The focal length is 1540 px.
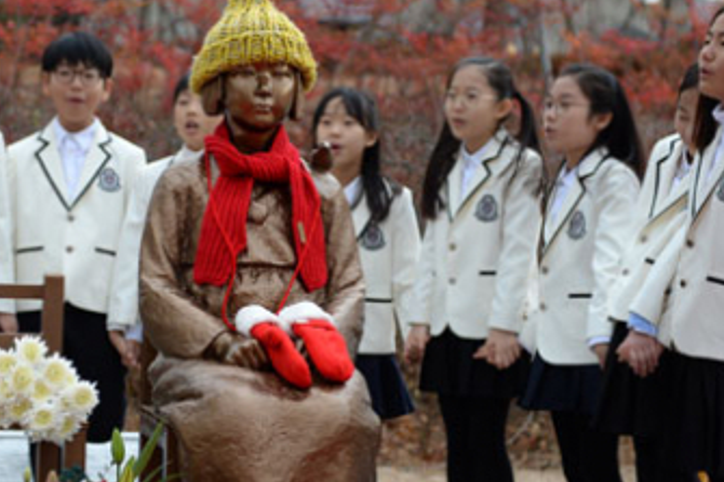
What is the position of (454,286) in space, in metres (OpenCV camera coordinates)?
(0.33, 0.16, 5.49)

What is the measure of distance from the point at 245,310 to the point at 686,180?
1431 millimetres

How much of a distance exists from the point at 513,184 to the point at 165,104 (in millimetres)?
4105

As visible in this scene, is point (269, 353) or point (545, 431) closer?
point (269, 353)

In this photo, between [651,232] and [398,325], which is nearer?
[651,232]

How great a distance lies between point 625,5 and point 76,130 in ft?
39.6

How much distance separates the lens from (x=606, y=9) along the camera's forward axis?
688 inches

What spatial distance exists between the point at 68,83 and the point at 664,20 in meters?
6.86

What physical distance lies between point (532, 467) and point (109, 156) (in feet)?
13.8

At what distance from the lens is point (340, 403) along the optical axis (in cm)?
394

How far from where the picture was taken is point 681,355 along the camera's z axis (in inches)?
175

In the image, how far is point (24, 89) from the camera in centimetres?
916

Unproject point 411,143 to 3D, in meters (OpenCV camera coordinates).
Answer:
(0.30, -0.59, 9.42)

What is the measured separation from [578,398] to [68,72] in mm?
2150

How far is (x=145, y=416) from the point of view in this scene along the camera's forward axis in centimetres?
424

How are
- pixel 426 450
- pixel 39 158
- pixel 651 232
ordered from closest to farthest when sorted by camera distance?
1. pixel 651 232
2. pixel 39 158
3. pixel 426 450

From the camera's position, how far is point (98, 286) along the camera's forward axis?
548cm

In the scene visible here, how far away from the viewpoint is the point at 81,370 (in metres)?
5.41

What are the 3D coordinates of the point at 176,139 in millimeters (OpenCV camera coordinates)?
(-1105, -604, 9093)

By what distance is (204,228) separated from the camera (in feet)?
13.7

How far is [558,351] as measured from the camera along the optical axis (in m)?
5.14

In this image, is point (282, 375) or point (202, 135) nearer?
point (282, 375)

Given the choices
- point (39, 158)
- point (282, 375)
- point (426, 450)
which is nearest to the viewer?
point (282, 375)
